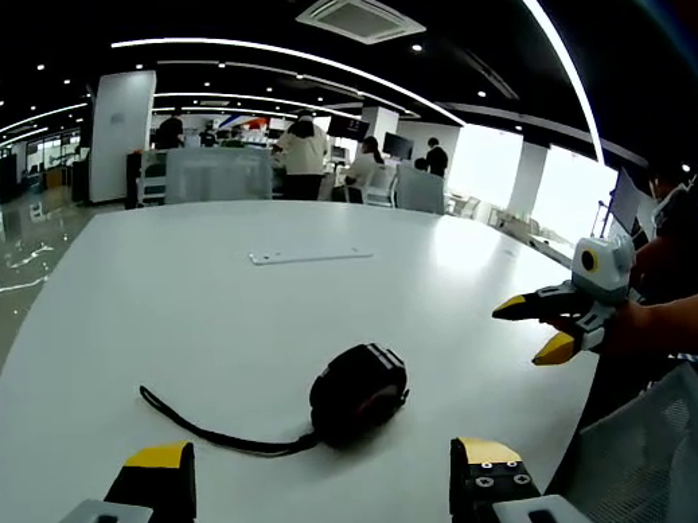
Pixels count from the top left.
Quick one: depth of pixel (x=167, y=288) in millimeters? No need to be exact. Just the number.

383

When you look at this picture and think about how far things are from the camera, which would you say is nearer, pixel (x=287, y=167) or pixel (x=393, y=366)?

pixel (x=393, y=366)

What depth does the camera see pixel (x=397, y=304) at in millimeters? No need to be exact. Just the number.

482

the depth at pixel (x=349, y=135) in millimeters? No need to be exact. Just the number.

4282

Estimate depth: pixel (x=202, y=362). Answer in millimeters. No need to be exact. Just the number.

267

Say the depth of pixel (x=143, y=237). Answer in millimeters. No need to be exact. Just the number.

557

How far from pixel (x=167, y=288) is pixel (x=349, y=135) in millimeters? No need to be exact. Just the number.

4428

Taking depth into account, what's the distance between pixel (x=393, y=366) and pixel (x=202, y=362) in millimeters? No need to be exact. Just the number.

205

